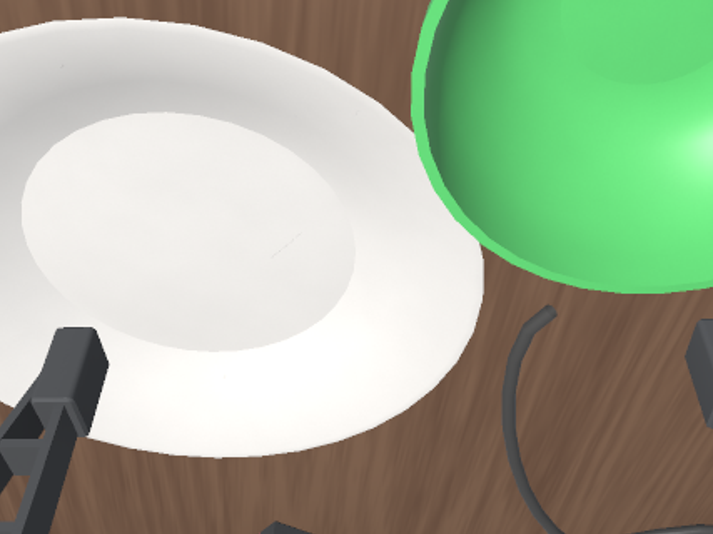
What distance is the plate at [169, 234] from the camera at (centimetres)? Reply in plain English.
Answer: The plate at [169, 234] lies at roughly 29.3 cm from the camera.
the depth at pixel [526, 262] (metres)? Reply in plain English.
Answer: The depth of pixel [526, 262] is 0.235 m.
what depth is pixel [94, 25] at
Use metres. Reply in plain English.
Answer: The estimated depth of pixel [94, 25] from the camera is 0.215 m.
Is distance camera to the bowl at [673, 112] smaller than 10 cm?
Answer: No
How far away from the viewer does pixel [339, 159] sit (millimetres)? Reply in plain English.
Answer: Pixel [339, 159] has a depth from the camera of 262 mm.
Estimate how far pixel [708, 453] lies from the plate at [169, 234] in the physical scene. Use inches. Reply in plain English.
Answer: The estimated distance from pixel [708, 453] to the plate at [169, 234] is 10.2 in.
